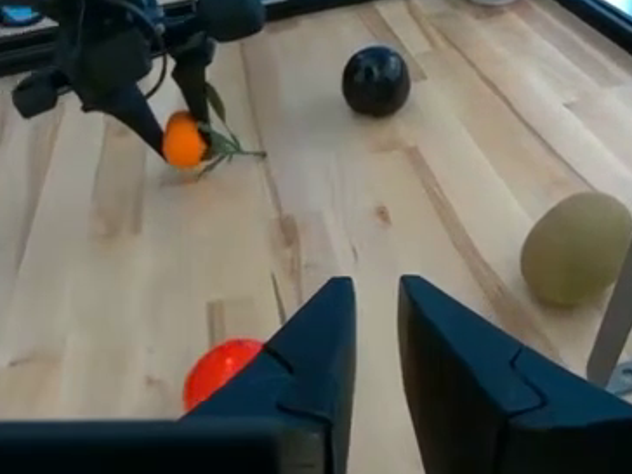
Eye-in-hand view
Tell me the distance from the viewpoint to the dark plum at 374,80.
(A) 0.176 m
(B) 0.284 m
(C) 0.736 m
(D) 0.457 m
D
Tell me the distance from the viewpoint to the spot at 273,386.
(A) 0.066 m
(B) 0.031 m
A
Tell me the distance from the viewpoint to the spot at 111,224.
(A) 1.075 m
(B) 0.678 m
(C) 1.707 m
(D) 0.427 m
D
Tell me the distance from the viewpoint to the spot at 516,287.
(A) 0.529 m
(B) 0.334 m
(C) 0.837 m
B
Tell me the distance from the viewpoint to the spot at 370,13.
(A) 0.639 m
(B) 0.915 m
A
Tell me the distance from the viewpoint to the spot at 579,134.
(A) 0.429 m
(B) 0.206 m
A
